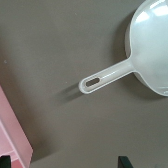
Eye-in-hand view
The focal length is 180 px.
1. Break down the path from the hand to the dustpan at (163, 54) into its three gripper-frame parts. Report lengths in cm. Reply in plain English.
The fingertips will meet the dustpan at (163, 54) after a gripper-frame move of 21.7 cm right, 14.3 cm up and 27.6 cm forward.
